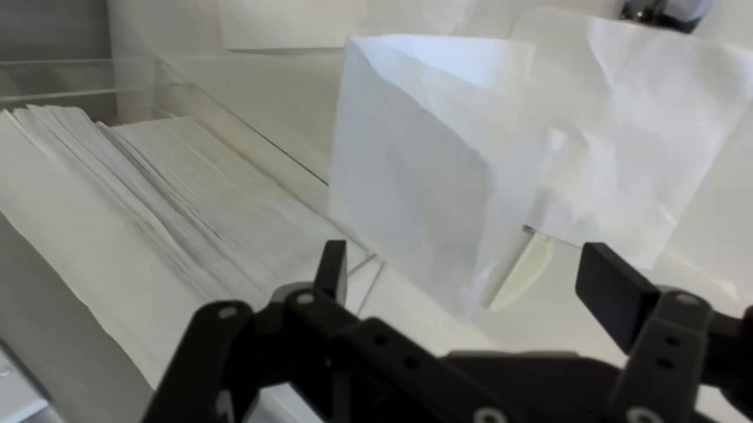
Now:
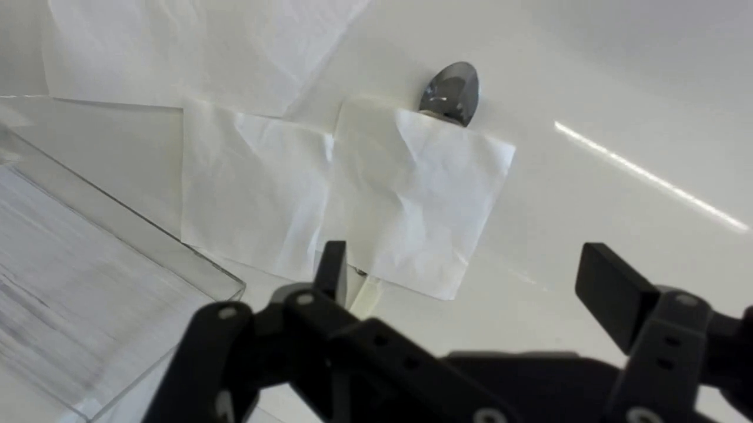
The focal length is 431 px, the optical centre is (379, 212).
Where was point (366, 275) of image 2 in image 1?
[534, 232]
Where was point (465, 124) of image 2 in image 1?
[687, 31]
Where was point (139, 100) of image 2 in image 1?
[301, 43]
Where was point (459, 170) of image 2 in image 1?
[674, 95]
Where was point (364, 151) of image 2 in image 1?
[541, 79]
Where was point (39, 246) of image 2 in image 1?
[215, 186]
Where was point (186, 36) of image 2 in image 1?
out of view
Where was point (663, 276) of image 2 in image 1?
out of view
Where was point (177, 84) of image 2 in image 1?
[337, 22]
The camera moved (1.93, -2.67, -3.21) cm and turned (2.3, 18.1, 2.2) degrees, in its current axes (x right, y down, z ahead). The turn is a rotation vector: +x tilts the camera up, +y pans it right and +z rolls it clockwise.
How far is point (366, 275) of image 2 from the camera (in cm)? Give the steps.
Same point in image 1: (534, 232)
Lens distortion: small
Corrected for the turn = (534, 232) rotated by (-2.3, -18.1, -2.2) degrees = (393, 245)
Parallax in y = 245 − 275 = -30 px
Pixels from centre = 245 − 212 = 33 px
Depth = (focal length × move down − pixels from centre × move ahead) ÷ parallax = (431 × (-2.67) − 33 × (-3.21)) ÷ (-30) = (-1150.77 − (-105.93)) ÷ (-30) = -1044.84 ÷ (-30) = 34.8 cm
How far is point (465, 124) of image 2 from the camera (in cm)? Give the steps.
Same point in image 1: (687, 31)
Lens distortion: small
Corrected for the turn = (687, 31) rotated by (-2.3, -18.1, -2.2) degrees = (506, 68)
Parallax in y = 68 − 124 = -56 px
Pixels from centre = 68 − 212 = -144 px
Depth = (focal length × move down − pixels from centre × move ahead) ÷ parallax = (431 × (-2.67) − (-144) × (-3.21)) ÷ (-56) = (-1150.77 − 462.24) ÷ (-56) = -1613.01 ÷ (-56) = 28.8 cm
